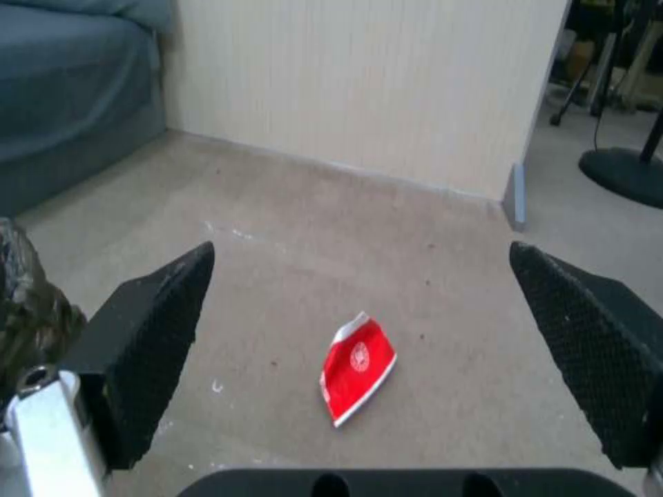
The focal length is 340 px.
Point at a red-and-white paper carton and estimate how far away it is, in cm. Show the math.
Pixel: (360, 359)
Endpoints: (323, 396), (383, 332)
Size in the image = √((383 - 323)² + (396 - 332)²) = 88 px
Physical size ≈ 14.0 cm
Depth = focal length · physical size / size in the image = 340 · 14.0 / 88 = 54.1 cm
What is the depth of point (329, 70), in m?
1.071
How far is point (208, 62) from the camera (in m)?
1.159
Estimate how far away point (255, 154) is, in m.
1.186
